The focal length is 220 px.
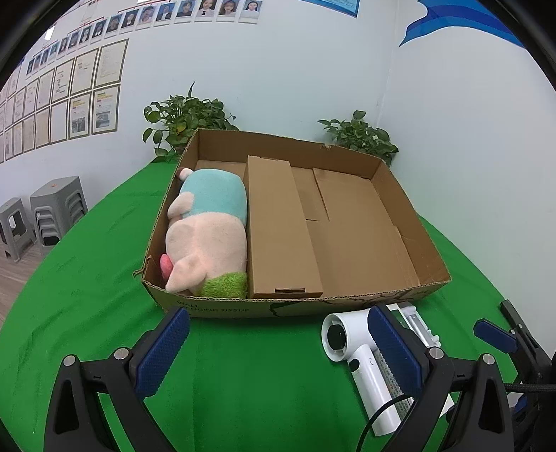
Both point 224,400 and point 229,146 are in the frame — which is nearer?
point 224,400

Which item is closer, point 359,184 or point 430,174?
point 359,184

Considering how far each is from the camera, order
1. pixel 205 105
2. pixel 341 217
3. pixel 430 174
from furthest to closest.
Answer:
pixel 205 105, pixel 430 174, pixel 341 217

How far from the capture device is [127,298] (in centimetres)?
23.8

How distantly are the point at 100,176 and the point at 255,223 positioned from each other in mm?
1494

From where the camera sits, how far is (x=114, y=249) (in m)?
0.317

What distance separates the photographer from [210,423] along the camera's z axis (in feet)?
0.441

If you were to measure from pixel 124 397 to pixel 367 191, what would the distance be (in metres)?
0.550

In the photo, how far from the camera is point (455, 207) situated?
0.637 m

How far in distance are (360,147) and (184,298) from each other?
1.093 metres

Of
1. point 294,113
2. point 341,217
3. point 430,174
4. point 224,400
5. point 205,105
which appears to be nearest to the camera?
point 224,400

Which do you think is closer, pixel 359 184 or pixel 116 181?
pixel 359 184

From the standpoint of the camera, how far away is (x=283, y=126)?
1.155 m

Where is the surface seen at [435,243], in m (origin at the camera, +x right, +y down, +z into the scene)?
(0.519, 0.048, 0.581)

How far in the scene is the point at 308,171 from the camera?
502 millimetres

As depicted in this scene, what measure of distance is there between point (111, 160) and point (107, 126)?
0.773 ft

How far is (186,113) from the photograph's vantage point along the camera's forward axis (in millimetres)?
877

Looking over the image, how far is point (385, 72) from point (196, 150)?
128.8 cm

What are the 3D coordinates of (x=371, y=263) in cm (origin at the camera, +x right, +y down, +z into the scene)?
(16.5, 6.4, 35.4)

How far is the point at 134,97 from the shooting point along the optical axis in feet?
3.010

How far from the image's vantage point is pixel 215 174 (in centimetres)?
27.5

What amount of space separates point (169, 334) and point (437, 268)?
0.395 metres

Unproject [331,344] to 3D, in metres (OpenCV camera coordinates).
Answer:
(0.064, 0.139, 0.226)
